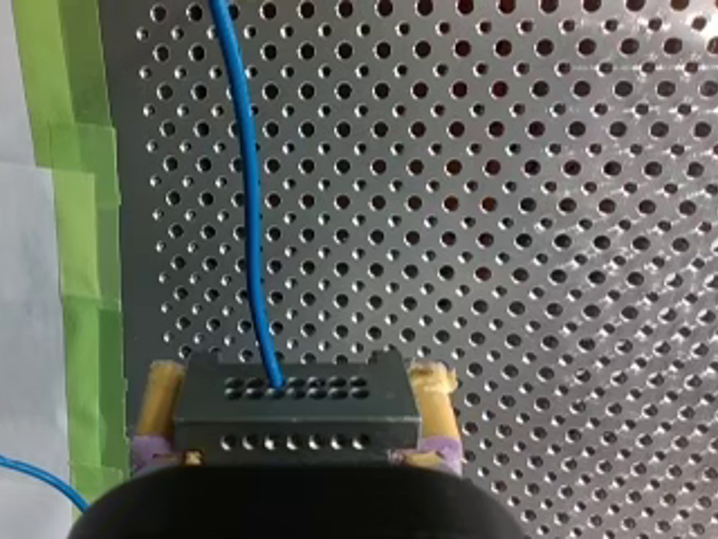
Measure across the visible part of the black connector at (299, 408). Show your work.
Physical size ≈ 4.1 cm
Edges: (176, 408), (416, 408)
Apparent size = 416 - 176 = 240 px
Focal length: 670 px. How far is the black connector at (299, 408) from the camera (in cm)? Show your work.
Depth = focal length × physical size / apparent size = 670 × 4.1 / 240 = 11.4 cm
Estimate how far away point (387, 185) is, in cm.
37.6
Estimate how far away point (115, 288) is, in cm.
42.5
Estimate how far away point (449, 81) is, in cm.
35.2
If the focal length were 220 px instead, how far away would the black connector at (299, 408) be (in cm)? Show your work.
Depth = focal length × physical size / apparent size = 220 × 4.1 / 240 = 3.8 cm
